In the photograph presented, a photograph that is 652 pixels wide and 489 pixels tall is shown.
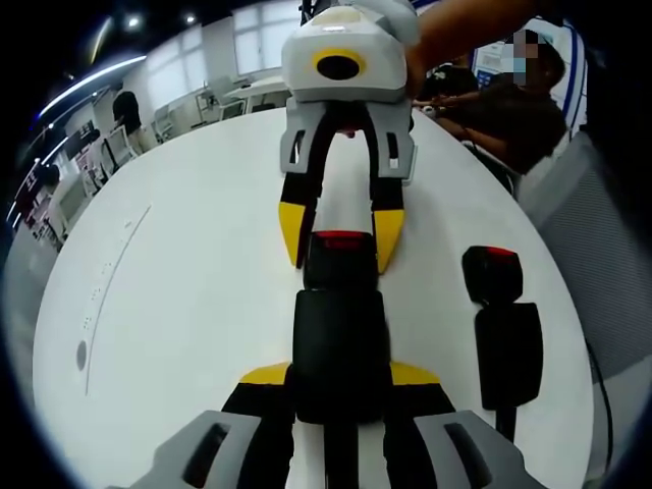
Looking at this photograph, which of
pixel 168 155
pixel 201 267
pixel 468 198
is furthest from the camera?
pixel 168 155

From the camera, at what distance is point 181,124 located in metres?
2.842

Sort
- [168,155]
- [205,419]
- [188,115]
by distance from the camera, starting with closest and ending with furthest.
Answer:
[205,419] → [168,155] → [188,115]

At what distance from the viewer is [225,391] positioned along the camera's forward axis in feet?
0.366

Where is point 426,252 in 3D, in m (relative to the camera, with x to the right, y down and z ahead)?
(0.079, -0.007, 0.177)

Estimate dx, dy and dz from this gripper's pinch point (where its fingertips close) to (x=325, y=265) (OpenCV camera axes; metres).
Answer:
(-0.010, -0.055, 0.028)

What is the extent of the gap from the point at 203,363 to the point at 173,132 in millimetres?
4826

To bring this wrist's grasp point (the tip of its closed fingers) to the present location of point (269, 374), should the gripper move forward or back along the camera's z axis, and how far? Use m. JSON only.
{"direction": "back", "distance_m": 0.028}

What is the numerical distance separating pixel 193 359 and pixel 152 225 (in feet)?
0.686

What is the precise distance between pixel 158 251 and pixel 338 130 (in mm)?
230

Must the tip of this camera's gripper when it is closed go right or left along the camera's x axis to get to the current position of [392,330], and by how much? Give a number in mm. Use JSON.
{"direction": "right", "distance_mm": 35}

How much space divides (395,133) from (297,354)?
0.500 feet

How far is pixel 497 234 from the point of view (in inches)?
7.49

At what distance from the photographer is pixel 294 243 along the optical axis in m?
0.157

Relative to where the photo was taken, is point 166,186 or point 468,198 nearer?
point 468,198

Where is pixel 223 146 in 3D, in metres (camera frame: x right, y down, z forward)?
(-0.224, -0.228, 0.347)

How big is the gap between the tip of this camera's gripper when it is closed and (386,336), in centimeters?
3.7

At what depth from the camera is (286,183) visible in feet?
0.483

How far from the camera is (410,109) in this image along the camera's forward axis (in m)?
0.122

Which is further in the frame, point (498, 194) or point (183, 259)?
point (498, 194)

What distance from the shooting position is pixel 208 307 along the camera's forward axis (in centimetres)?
14.9

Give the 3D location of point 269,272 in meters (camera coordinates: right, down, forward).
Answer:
(-0.053, 0.010, 0.168)

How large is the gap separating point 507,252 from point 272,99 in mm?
2774

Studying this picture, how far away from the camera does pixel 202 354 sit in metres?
0.126

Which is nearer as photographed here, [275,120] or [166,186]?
[166,186]

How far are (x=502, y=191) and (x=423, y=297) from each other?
9.90 inches

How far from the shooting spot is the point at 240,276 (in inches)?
6.52
